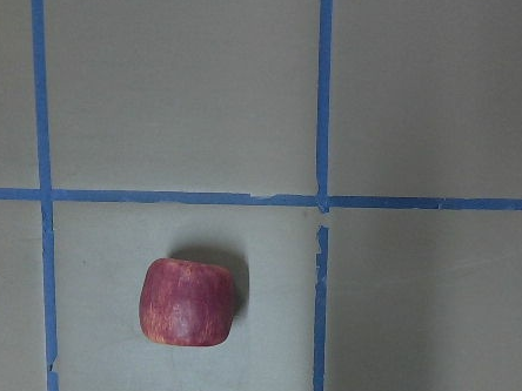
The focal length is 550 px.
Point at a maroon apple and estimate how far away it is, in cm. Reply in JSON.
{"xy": [188, 296], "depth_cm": 42.6}
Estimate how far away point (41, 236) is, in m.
0.475
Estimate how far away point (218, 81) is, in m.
0.457
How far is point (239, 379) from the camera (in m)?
0.498
